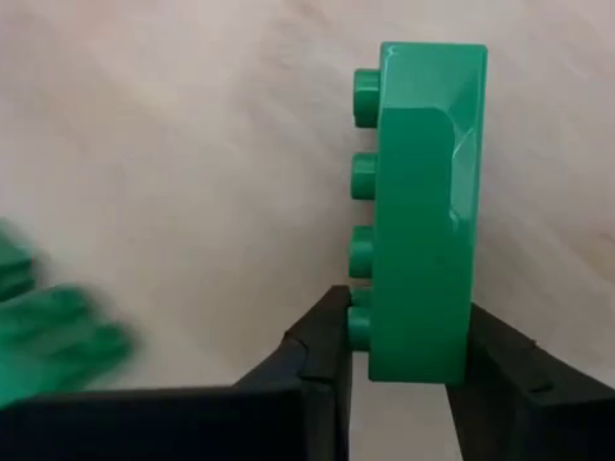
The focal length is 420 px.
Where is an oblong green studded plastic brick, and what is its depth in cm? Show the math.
Pixel: (427, 81)
Endpoints: (402, 381), (422, 44)
Span in pixels = √((422 − 402)² + (381 − 44)²) = 338 px
Real span ≈ 6.2 cm
Depth = focal length × real span / span in pixels = 420 × 6.2 / 338 = 7.7 cm
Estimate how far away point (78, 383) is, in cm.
10.9
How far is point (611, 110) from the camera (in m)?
0.101
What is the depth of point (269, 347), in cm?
12.2
